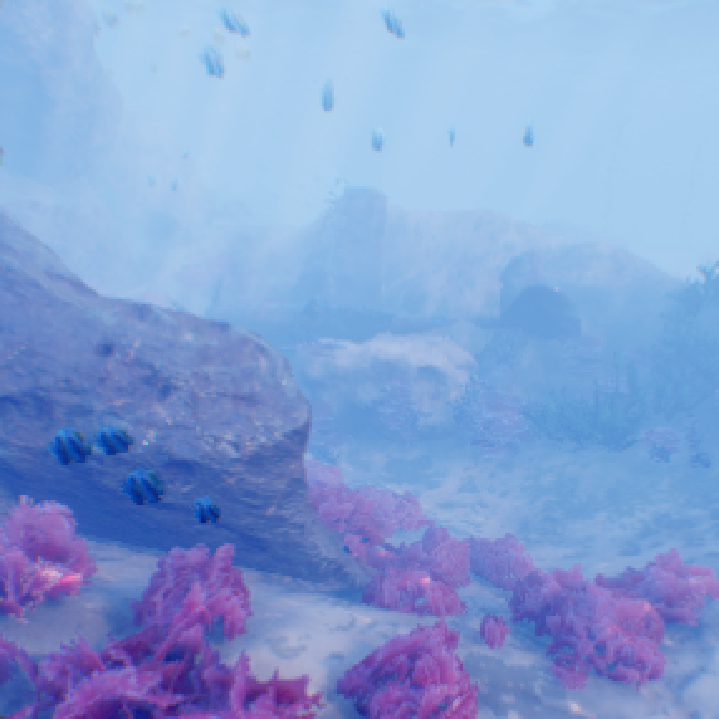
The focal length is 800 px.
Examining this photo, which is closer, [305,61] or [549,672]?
[549,672]

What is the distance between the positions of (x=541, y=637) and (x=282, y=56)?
7465cm

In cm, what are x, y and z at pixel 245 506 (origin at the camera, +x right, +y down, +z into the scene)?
(-130, 179, 954)

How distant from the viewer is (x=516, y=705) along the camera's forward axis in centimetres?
690

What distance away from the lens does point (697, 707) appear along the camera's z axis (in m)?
7.23

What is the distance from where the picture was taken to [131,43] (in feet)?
214

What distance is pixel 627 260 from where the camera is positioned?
2353 centimetres

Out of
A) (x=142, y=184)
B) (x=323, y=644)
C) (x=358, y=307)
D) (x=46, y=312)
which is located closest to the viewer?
(x=323, y=644)

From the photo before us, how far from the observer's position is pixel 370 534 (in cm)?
1084

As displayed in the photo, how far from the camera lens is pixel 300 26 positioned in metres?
59.0

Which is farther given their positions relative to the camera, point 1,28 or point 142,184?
point 142,184

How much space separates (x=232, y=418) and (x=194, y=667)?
379 cm

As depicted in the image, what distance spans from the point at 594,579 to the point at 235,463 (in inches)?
172

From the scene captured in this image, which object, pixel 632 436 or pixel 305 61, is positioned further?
pixel 305 61

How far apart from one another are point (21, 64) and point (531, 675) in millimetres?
25232

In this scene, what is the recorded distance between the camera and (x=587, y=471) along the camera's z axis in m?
16.3

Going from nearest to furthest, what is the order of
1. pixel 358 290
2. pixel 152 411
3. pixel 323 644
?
pixel 323 644
pixel 152 411
pixel 358 290

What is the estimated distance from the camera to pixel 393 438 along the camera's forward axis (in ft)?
62.3

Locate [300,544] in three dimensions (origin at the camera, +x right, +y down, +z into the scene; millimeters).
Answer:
(-691, 2315, 9797)

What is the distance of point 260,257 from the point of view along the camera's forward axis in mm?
32455

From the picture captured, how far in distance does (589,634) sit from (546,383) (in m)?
12.3

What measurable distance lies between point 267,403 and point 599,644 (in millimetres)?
4690

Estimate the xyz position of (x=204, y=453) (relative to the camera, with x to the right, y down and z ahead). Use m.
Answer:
(-1.65, 1.12, 9.16)
